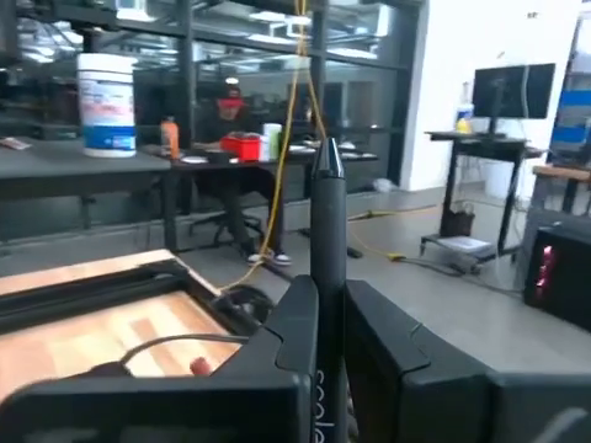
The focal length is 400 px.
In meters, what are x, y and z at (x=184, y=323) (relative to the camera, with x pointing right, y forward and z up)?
(-0.142, 0.508, -0.130)

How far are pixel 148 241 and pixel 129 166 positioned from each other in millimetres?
2500

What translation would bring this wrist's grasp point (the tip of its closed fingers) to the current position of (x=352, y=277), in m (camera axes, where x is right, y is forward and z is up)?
(0.387, 2.671, -0.371)

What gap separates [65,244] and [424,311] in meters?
2.629

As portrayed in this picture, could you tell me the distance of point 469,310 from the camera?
237.6cm

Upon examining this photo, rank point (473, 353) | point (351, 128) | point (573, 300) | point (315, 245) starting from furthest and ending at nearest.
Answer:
point (351, 128), point (573, 300), point (473, 353), point (315, 245)

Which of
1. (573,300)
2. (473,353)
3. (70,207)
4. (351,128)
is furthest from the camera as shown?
(351,128)

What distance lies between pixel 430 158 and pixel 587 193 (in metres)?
2.713

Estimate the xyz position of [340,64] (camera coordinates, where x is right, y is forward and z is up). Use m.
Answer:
(0.526, 4.662, 1.836)

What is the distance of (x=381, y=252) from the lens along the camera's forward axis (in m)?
3.257

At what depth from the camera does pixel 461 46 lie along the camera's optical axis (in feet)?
16.486

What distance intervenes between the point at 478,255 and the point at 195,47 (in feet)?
9.760

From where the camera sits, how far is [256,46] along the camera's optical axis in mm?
3857

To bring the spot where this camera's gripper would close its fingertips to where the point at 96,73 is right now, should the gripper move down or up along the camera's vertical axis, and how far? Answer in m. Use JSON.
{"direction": "up", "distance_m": 0.326}

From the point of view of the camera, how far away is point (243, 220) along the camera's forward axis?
290.2 cm

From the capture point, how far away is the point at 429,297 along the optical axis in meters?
2.535

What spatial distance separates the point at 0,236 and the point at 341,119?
3.611 meters

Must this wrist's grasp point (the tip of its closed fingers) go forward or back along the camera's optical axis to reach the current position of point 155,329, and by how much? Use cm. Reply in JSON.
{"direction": "forward", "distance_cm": 38.1}

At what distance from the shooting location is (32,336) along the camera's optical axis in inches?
18.21

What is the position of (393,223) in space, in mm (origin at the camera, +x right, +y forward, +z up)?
(1000, 4086, -19)

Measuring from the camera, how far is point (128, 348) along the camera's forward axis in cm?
44.9

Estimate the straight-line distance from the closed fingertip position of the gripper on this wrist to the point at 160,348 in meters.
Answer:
0.399

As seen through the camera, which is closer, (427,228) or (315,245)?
(315,245)

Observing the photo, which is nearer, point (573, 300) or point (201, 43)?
point (573, 300)

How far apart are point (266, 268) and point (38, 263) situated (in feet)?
5.030

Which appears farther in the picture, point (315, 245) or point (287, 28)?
point (287, 28)

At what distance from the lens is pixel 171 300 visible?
56.0 centimetres
